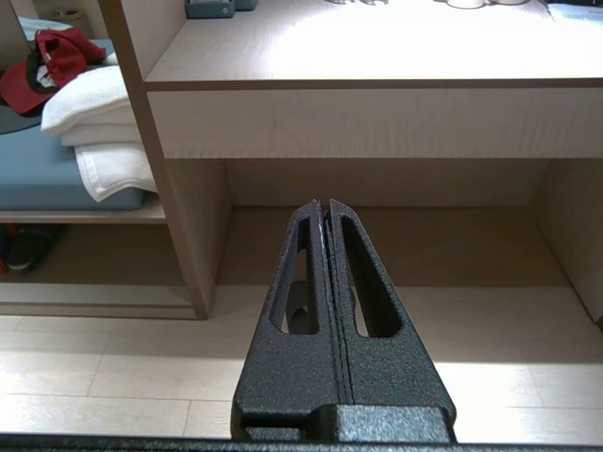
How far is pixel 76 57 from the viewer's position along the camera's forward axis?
1145 mm

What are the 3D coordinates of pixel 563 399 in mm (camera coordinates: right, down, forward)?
(675, 449, 1066)

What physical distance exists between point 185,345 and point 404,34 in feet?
3.232

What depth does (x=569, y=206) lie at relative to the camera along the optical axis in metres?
1.331

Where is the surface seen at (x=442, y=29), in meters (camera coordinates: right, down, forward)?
(0.304, -0.424, 0.892)

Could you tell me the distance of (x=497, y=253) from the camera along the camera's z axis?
55.62 inches

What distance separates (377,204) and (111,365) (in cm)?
106.0

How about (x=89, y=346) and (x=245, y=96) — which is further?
(x=89, y=346)

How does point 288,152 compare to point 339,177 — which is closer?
point 288,152

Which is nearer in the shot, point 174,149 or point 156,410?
point 174,149

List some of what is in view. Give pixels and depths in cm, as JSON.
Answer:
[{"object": "shoe shelf", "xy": [73, 294], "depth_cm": 123.2}]

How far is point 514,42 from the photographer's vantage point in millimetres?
830

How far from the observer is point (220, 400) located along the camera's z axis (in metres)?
1.068

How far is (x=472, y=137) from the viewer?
31.23 inches

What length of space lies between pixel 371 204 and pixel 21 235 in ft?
4.020

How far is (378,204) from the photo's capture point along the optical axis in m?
1.586

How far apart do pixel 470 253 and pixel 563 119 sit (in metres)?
0.720

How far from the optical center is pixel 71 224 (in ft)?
4.724
